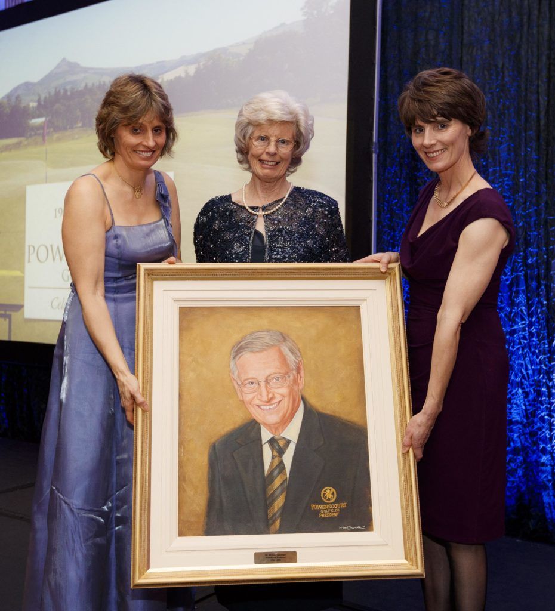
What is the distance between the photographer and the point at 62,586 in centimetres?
176

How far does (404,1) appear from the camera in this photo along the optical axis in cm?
332

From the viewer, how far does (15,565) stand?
2.93 m

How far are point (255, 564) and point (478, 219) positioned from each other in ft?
3.11

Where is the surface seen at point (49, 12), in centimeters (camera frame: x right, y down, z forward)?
(-160, -206, 452)

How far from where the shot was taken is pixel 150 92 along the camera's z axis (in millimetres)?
1781

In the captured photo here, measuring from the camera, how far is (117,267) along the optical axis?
1793mm

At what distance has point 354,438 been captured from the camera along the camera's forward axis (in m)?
1.53

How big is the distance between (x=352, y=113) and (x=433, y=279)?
1.65 metres

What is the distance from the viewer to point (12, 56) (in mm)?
4781

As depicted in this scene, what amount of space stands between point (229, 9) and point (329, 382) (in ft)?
9.30

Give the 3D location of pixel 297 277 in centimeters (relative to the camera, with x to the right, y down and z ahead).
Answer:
(5, -7, 160)

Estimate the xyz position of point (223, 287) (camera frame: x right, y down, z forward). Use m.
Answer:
(-0.13, -0.04, 1.59)

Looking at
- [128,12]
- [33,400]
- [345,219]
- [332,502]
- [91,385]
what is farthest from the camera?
[33,400]

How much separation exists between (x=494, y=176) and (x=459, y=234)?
1798 millimetres

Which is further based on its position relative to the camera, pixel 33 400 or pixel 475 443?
pixel 33 400

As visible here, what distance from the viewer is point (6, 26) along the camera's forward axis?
4.79 metres

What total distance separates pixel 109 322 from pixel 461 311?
2.98 ft

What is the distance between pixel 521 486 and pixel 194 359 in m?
2.37

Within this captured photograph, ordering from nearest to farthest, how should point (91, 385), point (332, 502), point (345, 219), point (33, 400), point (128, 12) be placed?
point (332, 502)
point (91, 385)
point (345, 219)
point (128, 12)
point (33, 400)

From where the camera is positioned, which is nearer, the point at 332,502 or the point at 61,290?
the point at 332,502

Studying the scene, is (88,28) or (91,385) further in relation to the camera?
(88,28)

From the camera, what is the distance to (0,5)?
521cm
